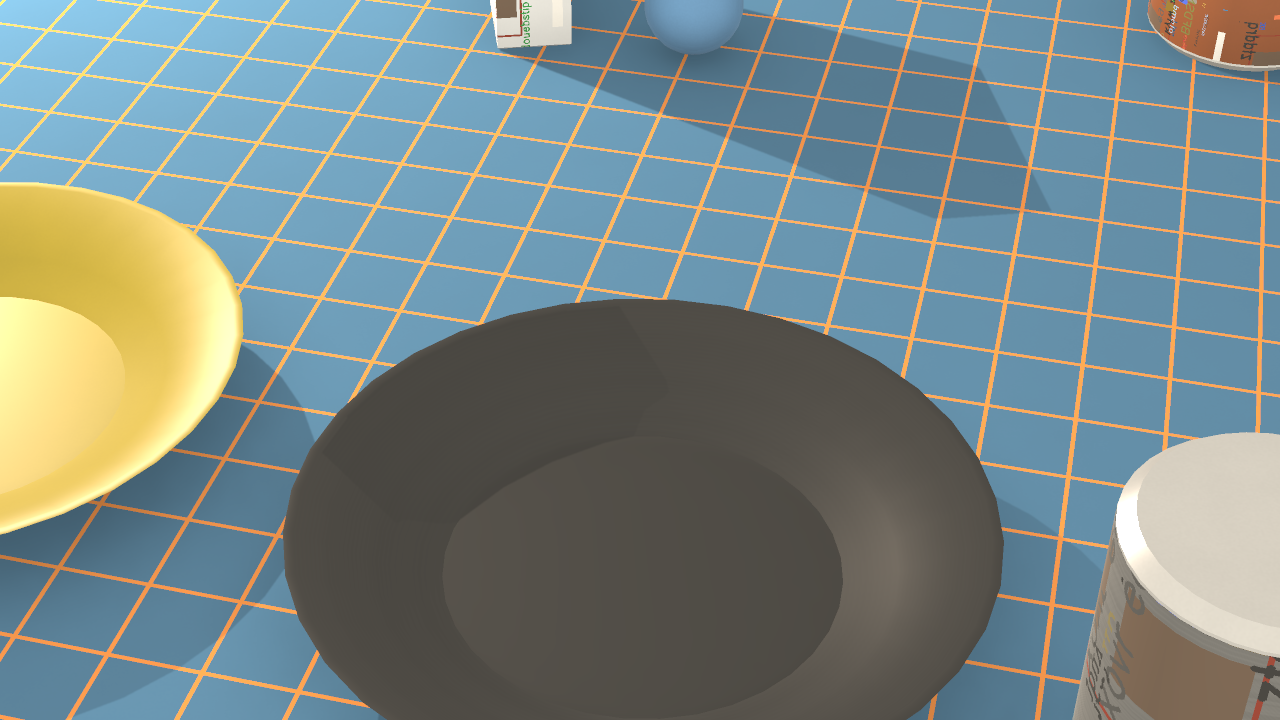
Prompt: Please report the distance between the lens and pixel (771, 644). Report lengths in cm.
Response: 59.6 cm

Prompt: From the camera's point of view, how much farther is pixel (959, 260) than pixel (190, 589) (cm)?
Response: 13.1 cm

Prompt: How far would I have to move to get from pixel (771, 644) to the plate seen at (642, 525) in a straight line (cm)?
Response: 6.1 cm

Prompt: Give the depth of the plate seen at (642, 525) relative to the camera. Report lengths in cm.
Response: 63.4 cm

Prompt: Which object, pixel (112, 315) or pixel (871, 652), has more distance to the camera?
Response: pixel (112, 315)

Prompt: distance pixel (190, 589) and pixel (959, 260)
Report lengths in cm.
Response: 29.5 cm

